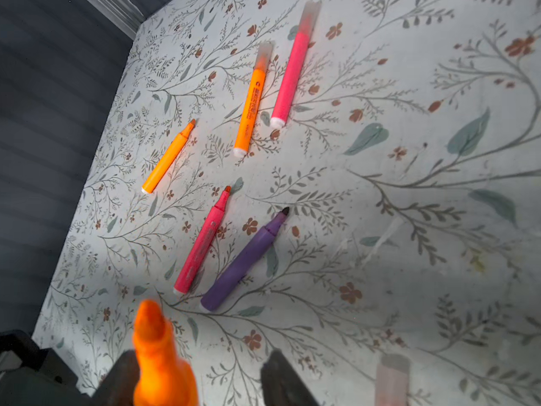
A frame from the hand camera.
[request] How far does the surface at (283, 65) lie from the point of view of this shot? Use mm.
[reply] Depth: 332 mm.
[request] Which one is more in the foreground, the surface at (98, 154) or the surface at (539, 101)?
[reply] the surface at (539, 101)
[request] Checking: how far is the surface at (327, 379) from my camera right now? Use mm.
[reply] Roughly 210 mm from the viewpoint.
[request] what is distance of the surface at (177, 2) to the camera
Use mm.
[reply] The surface at (177, 2) sits about 553 mm away.
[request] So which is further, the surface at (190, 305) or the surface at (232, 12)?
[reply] The more distant is the surface at (232, 12).
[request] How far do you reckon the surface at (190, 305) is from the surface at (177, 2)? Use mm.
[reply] It's about 561 mm.
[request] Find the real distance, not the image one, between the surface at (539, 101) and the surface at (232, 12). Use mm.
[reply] Estimated: 368 mm.
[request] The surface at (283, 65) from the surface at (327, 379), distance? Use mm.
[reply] ~287 mm
